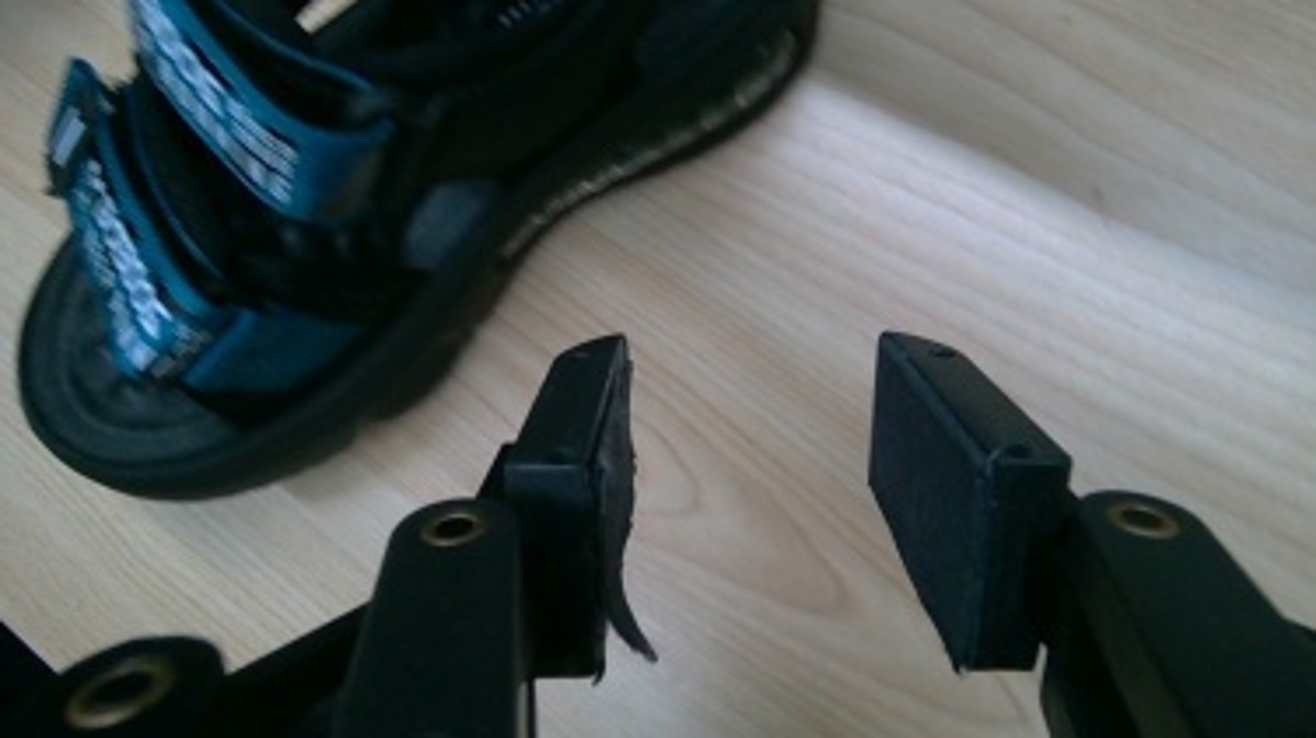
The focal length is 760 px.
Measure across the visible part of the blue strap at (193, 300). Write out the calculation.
True size ~ 5.8 cm
Endpoints: (49, 164), (283, 385)
Apparent size = sqrt((283 - 49)**2 + (385 - 164)**2) = 322 px
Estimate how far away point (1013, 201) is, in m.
0.17
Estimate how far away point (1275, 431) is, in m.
0.15
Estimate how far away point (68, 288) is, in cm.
15.6
